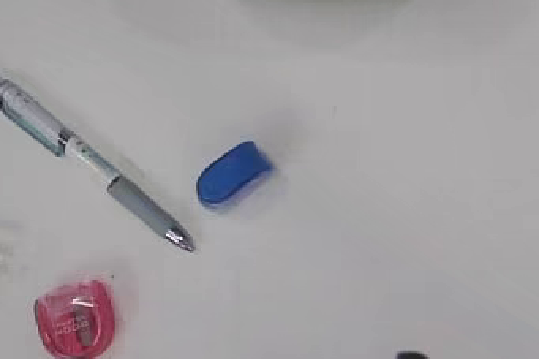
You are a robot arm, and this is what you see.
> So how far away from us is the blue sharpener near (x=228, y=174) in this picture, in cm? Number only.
37.7
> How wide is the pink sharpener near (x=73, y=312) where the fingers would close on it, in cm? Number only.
3.9
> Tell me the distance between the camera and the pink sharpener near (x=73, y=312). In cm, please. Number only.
40.2
